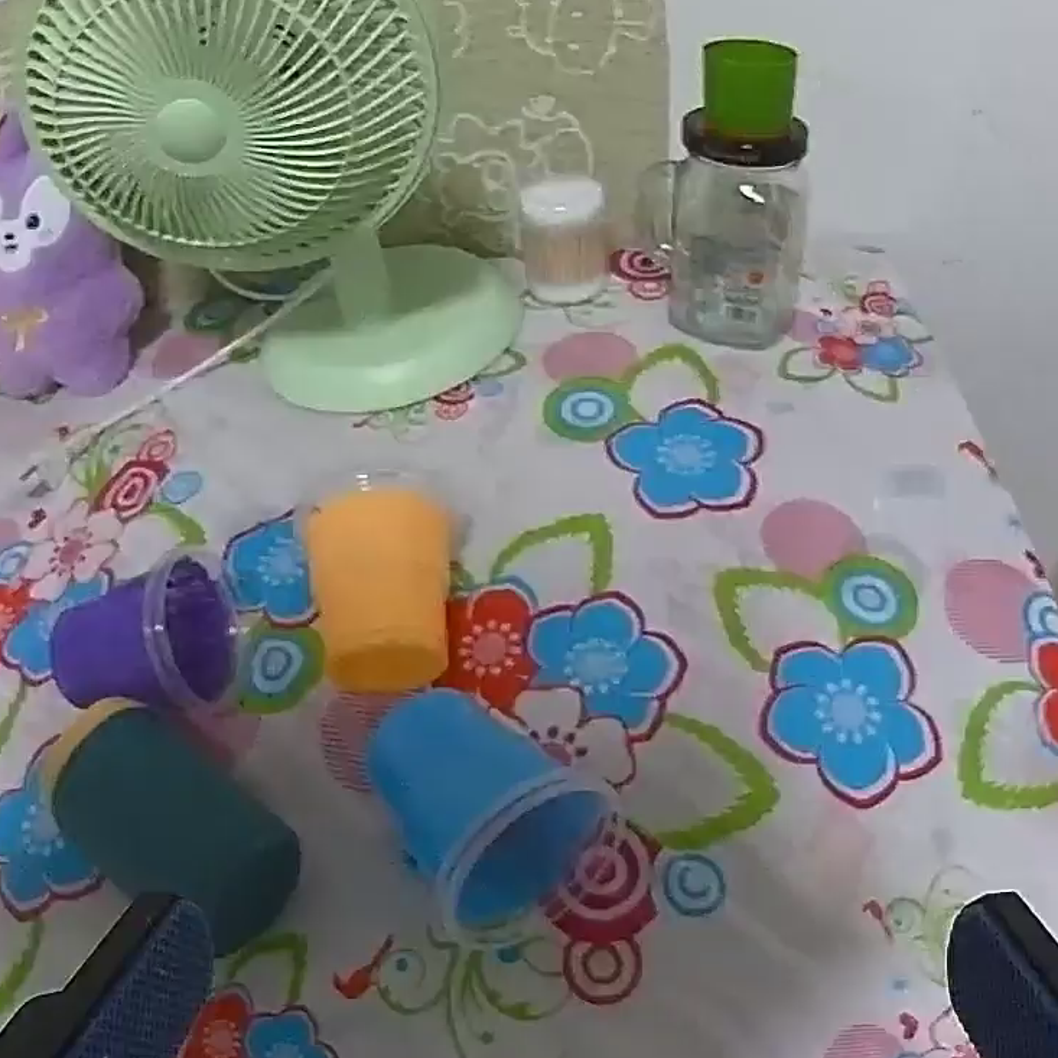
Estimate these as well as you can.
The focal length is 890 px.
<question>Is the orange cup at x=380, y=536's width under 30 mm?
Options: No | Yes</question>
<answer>No</answer>
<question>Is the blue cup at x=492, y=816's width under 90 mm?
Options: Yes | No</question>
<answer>Yes</answer>
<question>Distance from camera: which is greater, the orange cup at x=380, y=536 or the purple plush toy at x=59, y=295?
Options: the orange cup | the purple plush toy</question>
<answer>the purple plush toy</answer>
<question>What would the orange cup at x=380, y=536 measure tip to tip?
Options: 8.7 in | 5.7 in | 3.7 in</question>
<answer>3.7 in</answer>
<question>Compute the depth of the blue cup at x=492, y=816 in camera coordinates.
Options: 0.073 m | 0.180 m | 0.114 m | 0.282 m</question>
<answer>0.282 m</answer>
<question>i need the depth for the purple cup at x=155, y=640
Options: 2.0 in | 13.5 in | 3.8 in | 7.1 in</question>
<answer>13.5 in</answer>
